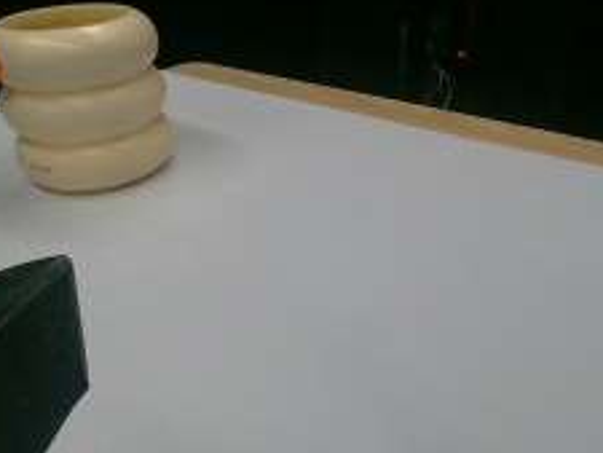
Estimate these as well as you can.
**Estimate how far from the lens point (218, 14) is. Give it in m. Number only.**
1.485

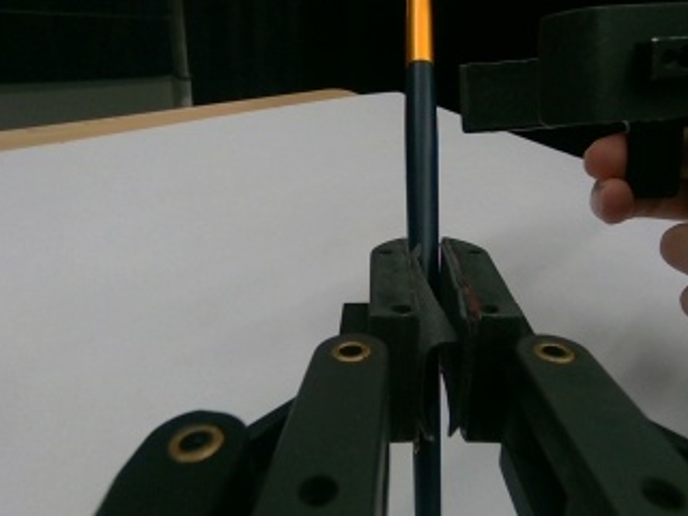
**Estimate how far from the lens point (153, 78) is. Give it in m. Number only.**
1.633

